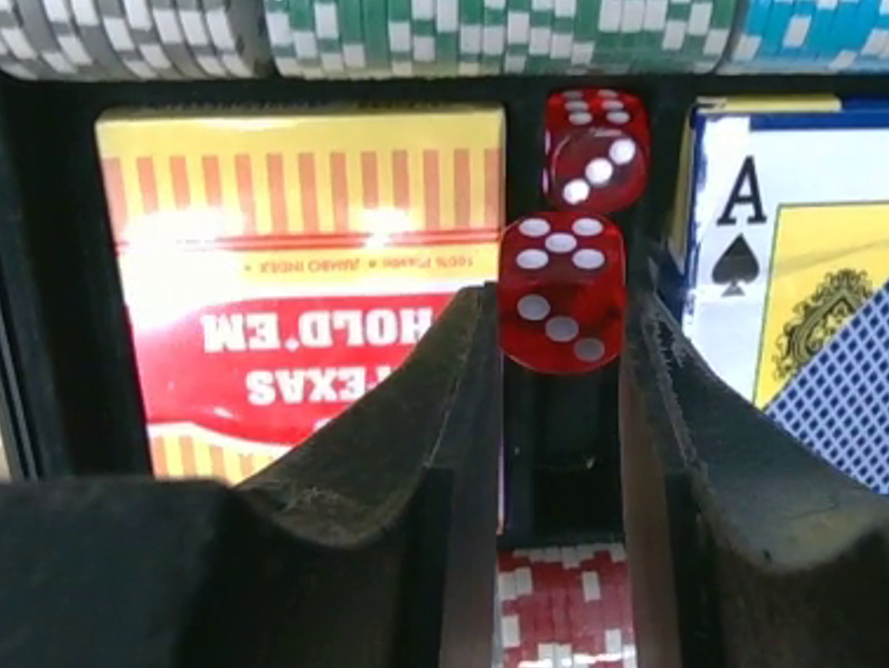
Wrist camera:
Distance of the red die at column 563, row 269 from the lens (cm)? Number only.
14.0
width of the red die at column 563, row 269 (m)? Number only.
0.017
